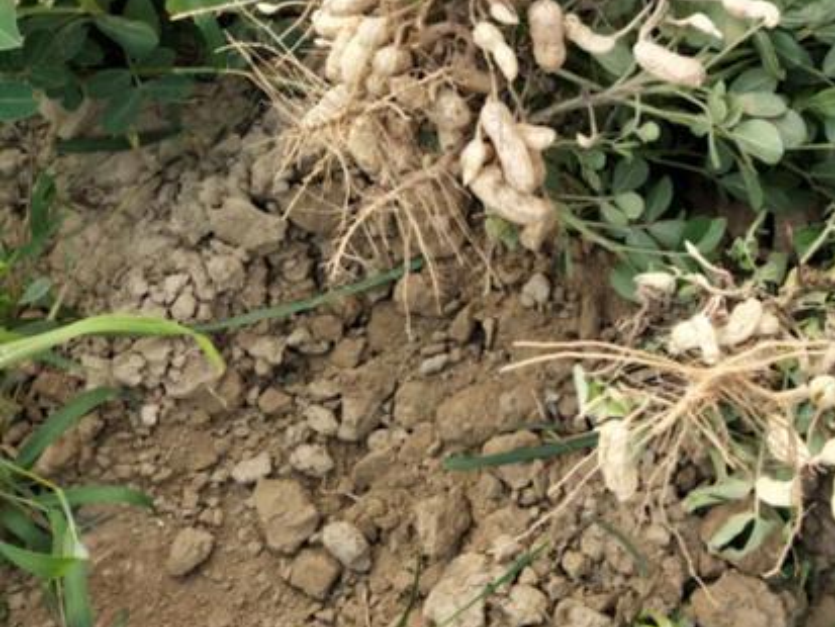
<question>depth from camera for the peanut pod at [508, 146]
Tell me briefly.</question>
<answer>Looks like 81.4 centimeters.</answer>
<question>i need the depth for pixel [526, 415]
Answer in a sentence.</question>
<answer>Pixel [526, 415] sits about 97.1 centimeters away.</answer>
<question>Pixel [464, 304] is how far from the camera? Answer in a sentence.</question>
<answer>I'd say 99.3 centimeters.</answer>
